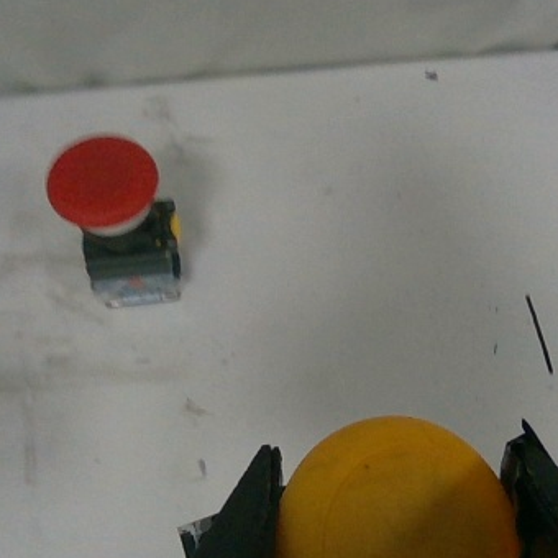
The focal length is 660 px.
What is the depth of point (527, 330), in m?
0.292
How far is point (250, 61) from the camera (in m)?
0.324
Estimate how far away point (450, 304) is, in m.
0.295
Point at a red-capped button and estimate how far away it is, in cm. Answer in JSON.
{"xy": [104, 178], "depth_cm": 22.3}
